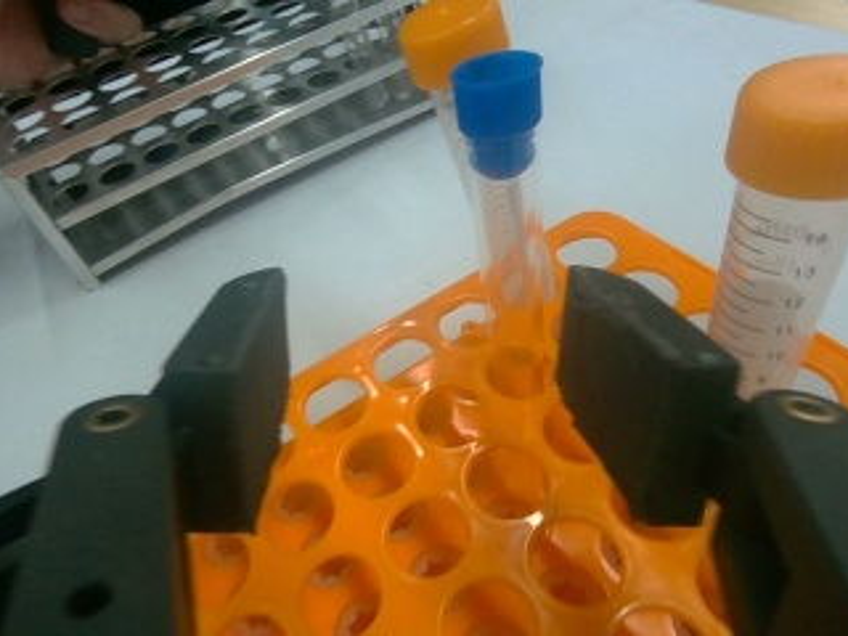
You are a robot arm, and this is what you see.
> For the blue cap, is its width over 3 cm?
No.
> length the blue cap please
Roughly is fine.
2 cm.
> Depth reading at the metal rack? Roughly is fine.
28 cm.
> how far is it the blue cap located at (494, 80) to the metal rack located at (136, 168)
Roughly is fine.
23 cm.
